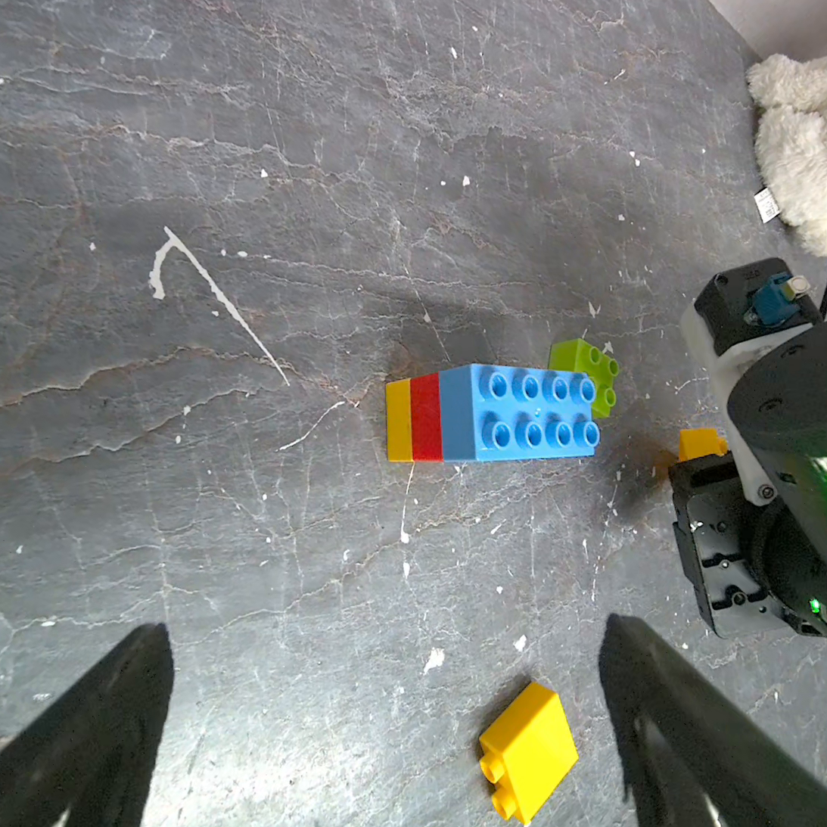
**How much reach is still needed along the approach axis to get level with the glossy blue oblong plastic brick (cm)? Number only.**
9.3

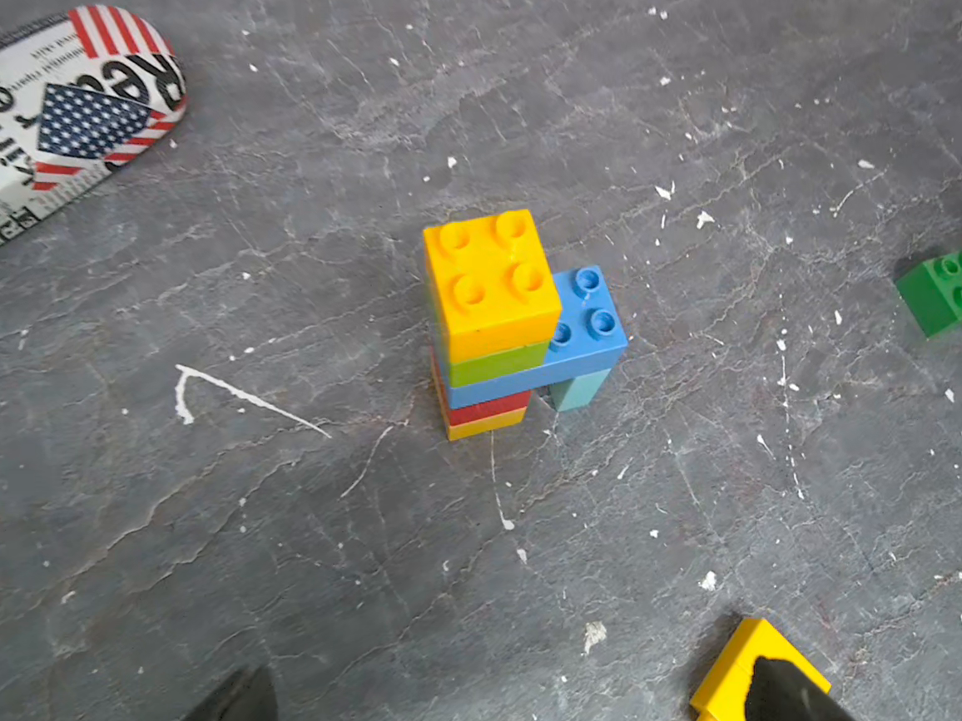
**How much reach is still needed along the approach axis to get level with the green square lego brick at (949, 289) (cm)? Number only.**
19.6

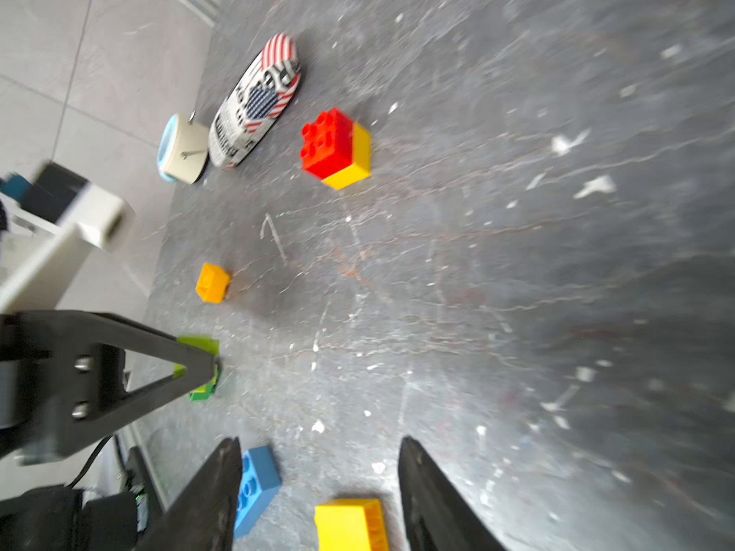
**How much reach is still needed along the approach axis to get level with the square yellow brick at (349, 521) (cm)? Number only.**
3.4

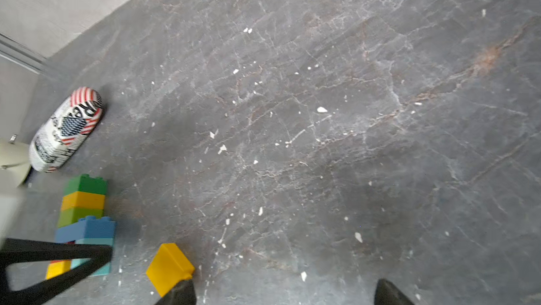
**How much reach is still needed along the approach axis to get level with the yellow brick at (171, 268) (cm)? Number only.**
8.1

